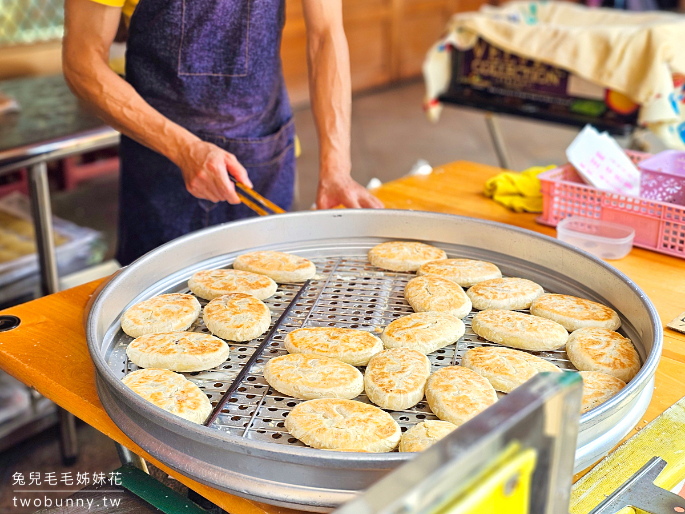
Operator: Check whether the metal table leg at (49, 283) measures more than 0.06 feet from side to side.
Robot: yes
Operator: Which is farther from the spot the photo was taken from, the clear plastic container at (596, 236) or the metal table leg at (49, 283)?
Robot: the metal table leg
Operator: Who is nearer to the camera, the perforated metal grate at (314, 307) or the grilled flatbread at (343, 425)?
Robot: the grilled flatbread
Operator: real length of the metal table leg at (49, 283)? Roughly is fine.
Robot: around 2 feet
